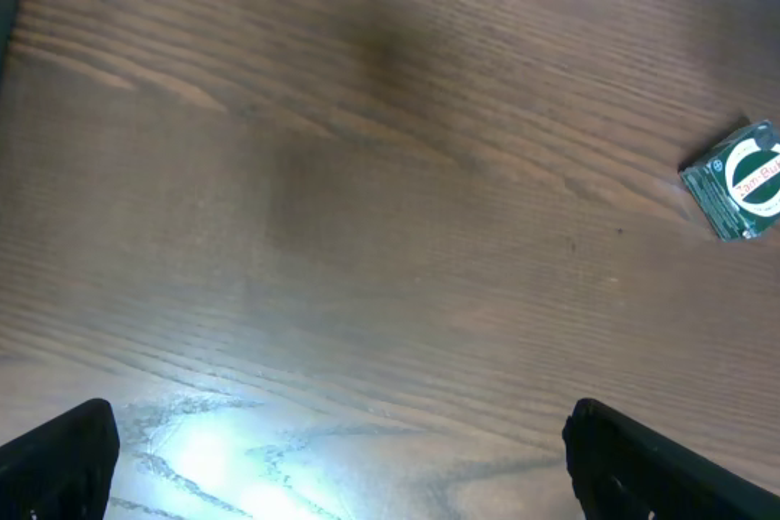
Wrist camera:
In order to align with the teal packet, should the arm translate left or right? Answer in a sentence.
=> The lateral correction needed for the teal packet is to the right.
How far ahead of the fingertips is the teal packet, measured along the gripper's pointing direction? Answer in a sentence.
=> Moving straight along its axis, the tool tip reaches the level of the teal packet after 25.1 centimetres.
